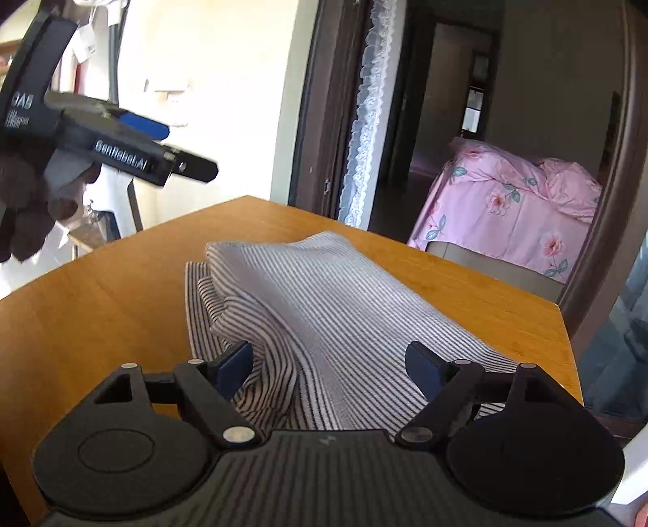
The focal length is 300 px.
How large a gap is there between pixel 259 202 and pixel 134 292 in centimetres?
32.9

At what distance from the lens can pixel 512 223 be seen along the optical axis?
1063 millimetres

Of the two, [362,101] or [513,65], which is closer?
[362,101]

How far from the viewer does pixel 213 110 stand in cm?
64.9

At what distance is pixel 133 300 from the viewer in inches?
10.50

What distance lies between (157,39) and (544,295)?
1796 mm

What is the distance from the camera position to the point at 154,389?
0.08 metres

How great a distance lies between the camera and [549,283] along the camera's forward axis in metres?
1.09

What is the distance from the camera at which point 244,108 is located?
61.6 centimetres

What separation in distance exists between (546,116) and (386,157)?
72.09 inches

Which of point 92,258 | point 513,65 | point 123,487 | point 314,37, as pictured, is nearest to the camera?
point 123,487

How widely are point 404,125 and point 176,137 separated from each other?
2.66m

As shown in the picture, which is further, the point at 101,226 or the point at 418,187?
the point at 418,187

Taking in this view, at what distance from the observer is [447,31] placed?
264.0cm

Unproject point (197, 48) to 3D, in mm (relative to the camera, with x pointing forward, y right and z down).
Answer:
(582, -346, -593)

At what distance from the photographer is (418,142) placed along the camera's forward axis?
347.0cm

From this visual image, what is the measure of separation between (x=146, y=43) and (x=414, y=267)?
104.0cm

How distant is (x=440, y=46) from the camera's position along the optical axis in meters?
2.80

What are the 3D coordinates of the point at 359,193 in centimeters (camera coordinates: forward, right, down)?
(94.1, 9.8, -25.4)

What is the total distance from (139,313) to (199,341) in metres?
0.09

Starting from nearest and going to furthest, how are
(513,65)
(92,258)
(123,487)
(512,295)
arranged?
1. (123,487)
2. (92,258)
3. (512,295)
4. (513,65)

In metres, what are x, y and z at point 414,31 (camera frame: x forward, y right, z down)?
(2.240, 0.863, -2.426)

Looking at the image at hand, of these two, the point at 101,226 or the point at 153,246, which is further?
the point at 101,226
